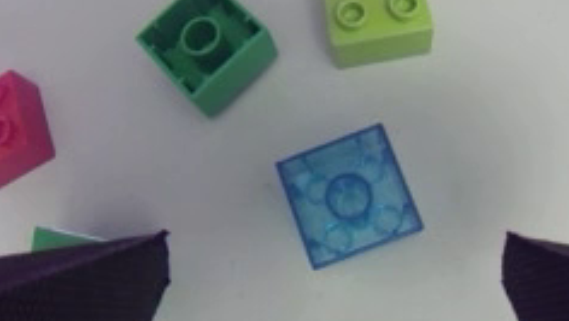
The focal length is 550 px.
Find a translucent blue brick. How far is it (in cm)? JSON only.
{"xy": [345, 184], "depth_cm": 14.8}
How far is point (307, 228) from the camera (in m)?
0.145
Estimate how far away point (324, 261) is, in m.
0.142
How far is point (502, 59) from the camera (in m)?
0.179
